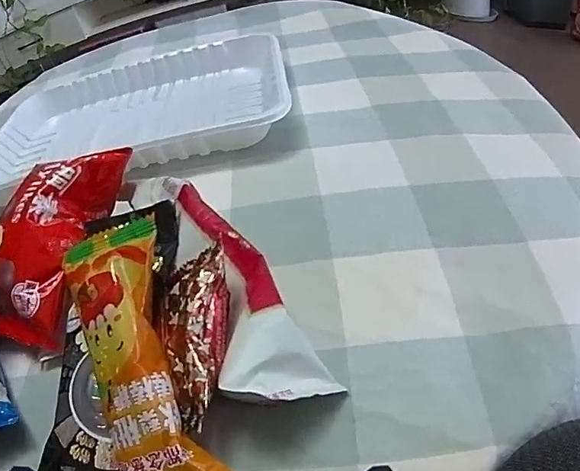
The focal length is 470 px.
### Please report the distance between the lens and the orange snack packet located at [138, 368]. Round it.
15 centimetres

### Is the distance from the camera to the surface at [168, 389] smaller than the distance from the camera to the surface at [277, 68]? Reply YES or NO.
YES

### Is the surface at [419, 139] nearer to the camera than the surface at [133, 434], or the other way round?
the surface at [133, 434]

